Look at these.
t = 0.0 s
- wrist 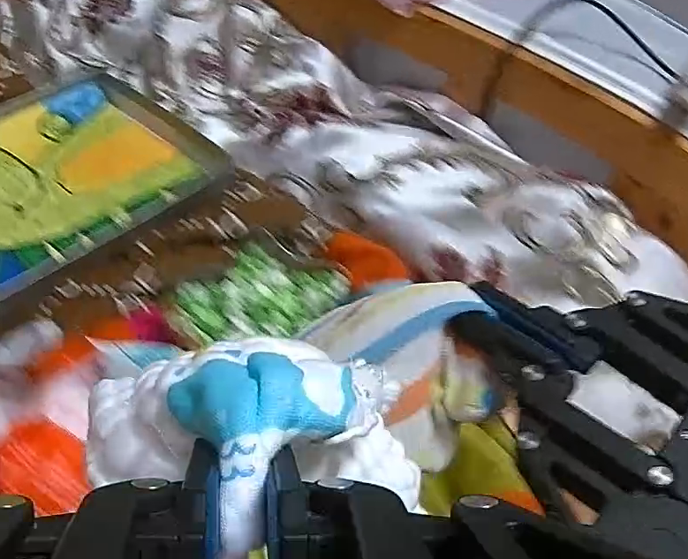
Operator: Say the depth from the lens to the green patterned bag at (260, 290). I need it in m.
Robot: Approximately 0.493 metres.
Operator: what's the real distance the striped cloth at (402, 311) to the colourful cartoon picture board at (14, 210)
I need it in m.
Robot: 0.456 metres
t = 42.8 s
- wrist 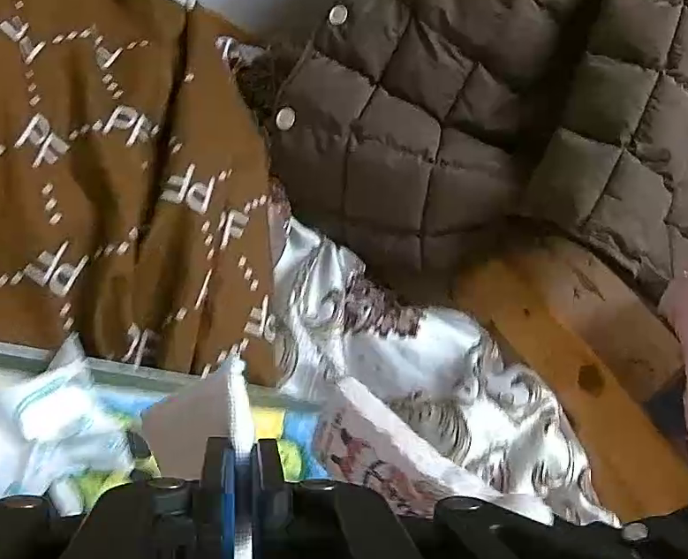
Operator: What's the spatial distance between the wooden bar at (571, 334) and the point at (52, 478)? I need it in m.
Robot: Best guess: 0.508 metres.
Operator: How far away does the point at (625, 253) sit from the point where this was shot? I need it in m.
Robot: Its depth is about 0.573 metres.
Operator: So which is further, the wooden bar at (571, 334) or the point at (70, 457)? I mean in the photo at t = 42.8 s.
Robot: My answer is the wooden bar at (571, 334).
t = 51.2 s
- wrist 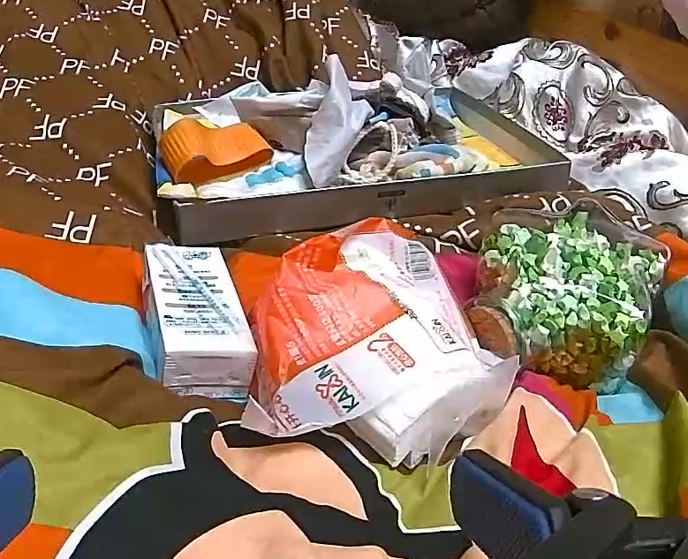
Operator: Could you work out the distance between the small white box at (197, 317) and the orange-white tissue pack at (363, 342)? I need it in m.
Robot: I'd say 0.099 metres.
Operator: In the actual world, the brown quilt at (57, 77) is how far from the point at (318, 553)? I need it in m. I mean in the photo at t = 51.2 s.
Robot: 0.554 metres
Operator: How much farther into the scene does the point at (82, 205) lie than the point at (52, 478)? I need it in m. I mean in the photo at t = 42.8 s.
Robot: 0.086 metres farther.
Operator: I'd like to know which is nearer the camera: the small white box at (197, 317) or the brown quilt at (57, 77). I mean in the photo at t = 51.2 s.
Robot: The nearer one is the small white box.
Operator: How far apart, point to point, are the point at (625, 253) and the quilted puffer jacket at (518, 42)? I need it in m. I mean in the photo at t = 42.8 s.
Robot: I'd say 0.257 metres.
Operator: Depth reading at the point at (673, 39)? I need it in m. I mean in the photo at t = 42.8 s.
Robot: Maybe 0.589 metres.
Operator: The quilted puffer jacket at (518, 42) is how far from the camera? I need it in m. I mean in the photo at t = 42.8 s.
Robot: It's 0.668 metres away.
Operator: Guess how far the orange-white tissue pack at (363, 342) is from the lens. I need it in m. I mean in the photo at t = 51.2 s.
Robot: 0.339 metres from the camera.
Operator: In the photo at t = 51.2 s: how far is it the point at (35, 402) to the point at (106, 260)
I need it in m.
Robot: About 0.182 metres, straight-line.
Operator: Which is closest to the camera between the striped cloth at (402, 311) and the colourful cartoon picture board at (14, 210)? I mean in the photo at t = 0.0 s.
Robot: Pretty sure it's the striped cloth.
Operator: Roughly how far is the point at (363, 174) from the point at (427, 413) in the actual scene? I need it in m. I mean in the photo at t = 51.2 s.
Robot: Around 0.280 metres.
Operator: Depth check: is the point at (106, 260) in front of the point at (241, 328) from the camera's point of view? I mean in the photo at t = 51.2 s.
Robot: no
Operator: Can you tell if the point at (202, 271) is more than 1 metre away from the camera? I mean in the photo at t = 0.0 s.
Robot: no
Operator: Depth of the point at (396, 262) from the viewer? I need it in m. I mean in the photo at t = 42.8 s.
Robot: The point at (396, 262) sits about 0.707 metres away.
